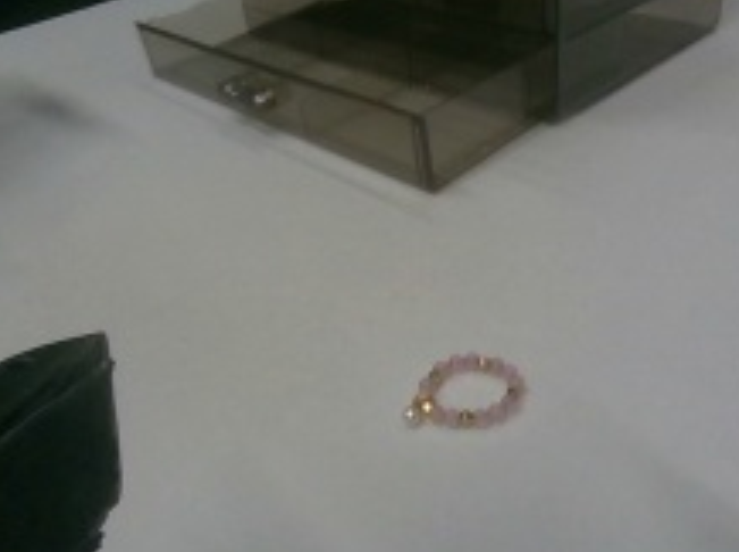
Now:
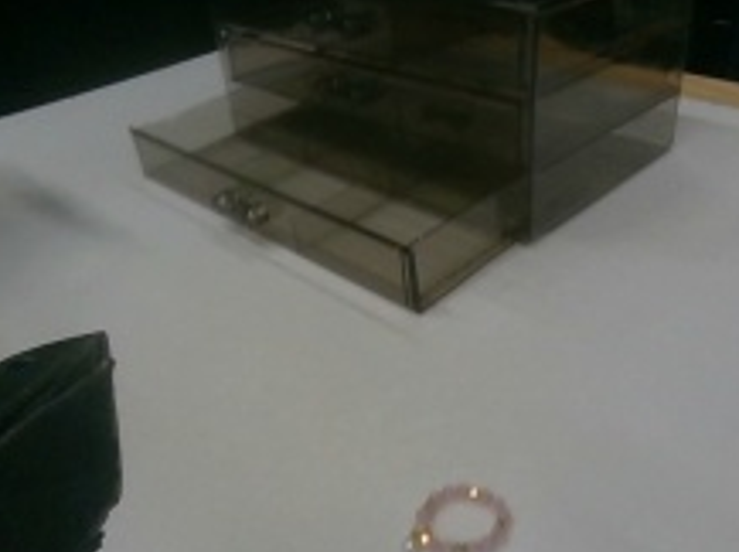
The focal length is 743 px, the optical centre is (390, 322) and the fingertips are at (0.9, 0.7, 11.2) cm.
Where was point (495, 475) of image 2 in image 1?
[508, 345]
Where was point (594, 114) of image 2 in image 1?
out of view
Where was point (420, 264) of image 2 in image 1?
[433, 137]
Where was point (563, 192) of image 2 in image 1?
[595, 71]
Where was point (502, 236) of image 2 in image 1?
[526, 116]
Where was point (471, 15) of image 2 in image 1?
out of view
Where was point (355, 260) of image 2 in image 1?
[367, 145]
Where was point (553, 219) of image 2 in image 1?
[582, 99]
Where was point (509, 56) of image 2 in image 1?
out of view
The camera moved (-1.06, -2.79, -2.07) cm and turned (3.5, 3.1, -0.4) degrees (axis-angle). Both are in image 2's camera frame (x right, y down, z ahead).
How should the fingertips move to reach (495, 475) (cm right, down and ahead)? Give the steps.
Same point in image 1: (508, 345)
Lens distortion: small
With the camera's turn undone = (508, 345) rotated by (-3.5, -3.1, 0.4) degrees = (467, 391)
Disparity in y = 391 − 475 = -84 px
Pixels from centre = 391 − 322 = 69 px
Depth = (focal length × move down − pixels from centre × move ahead) ÷ disparity = (743 × (-2.79) − 69 × (-2.07)) ÷ (-84) = (-2072.97 − (-142.83)) ÷ (-84) = -1930.14 ÷ (-84) = 23.0 cm
Right of the camera = (x − centre x) × depth ÷ focal length = (495 − 390) × 23.0 ÷ 743 = 3.3 cm
Down from the camera = (y − centre y) × depth ÷ focal length = (475 − 322) × 23.0 ÷ 743 = 4.7 cm
Offset = (right, down, depth) − fingertips = (3.3, 4.7, 23.0) − (0.9, 0.7, 11.2) = (2.4, 4.0, 11.8) cm
Between the fingers? no
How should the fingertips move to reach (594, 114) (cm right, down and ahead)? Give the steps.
Same point in image 1: out of view, so can't triangulate
Depth by eye ≈ 33.8 cm
Right of the camera = (x − centre x) × depth ÷ focal length = (594 − 390) × 33.8 ÷ 743 = 9.3 cm
Down from the camera = (y − centre y) × depth ÷ focal length = (114 − 322) × 33.8 ÷ 743 = -9.5 cm
Offset = (right, down, depth) − fingertips = (9.3, -9.5, 33.8) − (0.9, 0.7, 11.2) = (8.4, -10.2, 22.6) cm
Between the fingers? no
